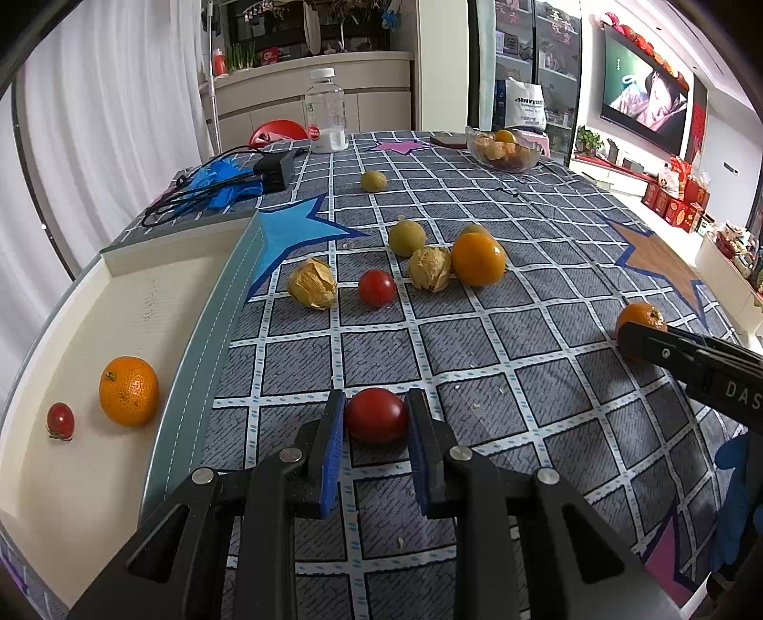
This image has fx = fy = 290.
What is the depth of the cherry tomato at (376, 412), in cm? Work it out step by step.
Actual span ≈ 2.2 cm
Opposite edges: (376, 387), (376, 443)
Span in pixels = 443 - 387 = 56 px
Depth = focal length · actual span / span in pixels = 290 · 2.2 / 56 = 11.4 cm
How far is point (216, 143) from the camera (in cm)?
113.5
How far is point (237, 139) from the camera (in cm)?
120.7
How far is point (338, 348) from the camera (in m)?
0.15
